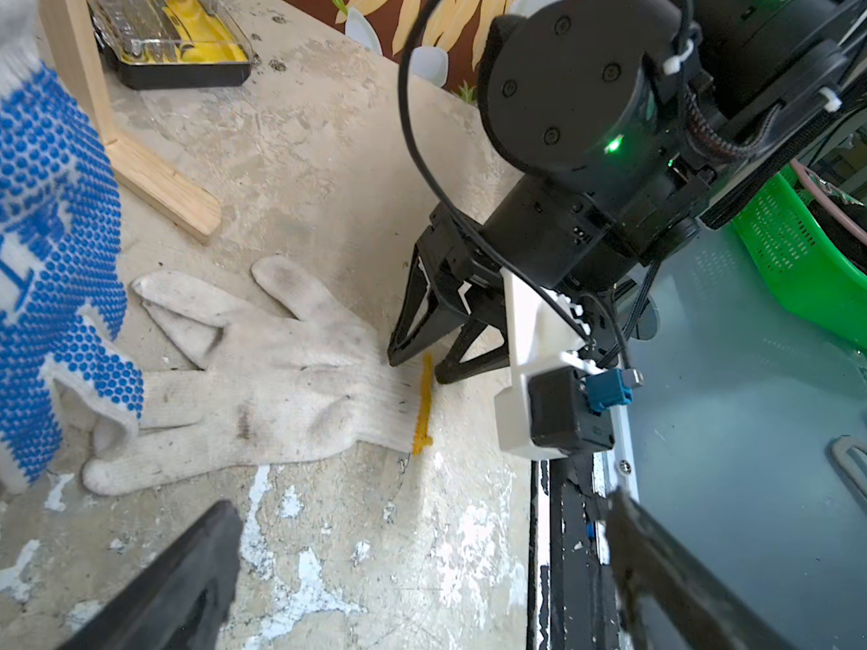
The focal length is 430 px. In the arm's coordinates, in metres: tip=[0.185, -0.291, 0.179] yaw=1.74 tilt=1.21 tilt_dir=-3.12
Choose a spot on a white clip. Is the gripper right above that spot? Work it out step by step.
White clip: pixel (673, 62)
Going straight down, the gripper lands at: (306, 610)
Offset right in the image ≈ 0.073 m
Offset up in the image ≈ 0.139 m
Image right, in the arm's axes = (cos(yaw), sin(yaw)) = (cos(1.74), sin(1.74)) = (-0.168, 0.986)
Image up, in the arm's axes = (-sin(yaw), cos(yaw)) = (-0.986, -0.168)
Move = offset right × image right + offset up × image up = 0.073 × (-0.168, 0.986) + 0.139 × (-0.986, -0.168) = (-0.149, 0.049) m
New position = tip + move = (0.185, -0.291) + (-0.149, 0.049) = (0.036, -0.242) m
Distance to move = √((-0.149)² + 0.049²) = 0.157 m
Lined up (within 0.02 m)? 0.157 ≥ 0.02, so no
